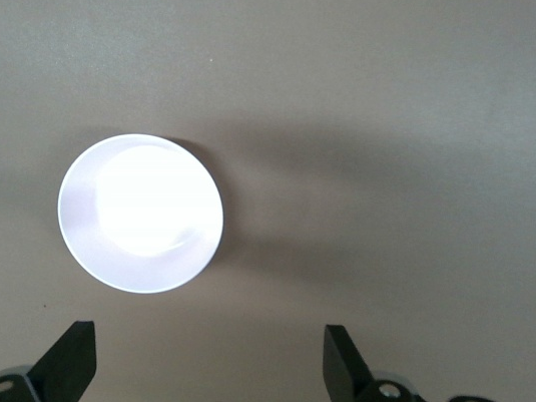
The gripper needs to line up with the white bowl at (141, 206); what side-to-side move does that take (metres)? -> left by 0.067 metres
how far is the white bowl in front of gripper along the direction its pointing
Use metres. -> 0.164 metres
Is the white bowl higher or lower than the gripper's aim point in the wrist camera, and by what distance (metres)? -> up by 0.043 metres
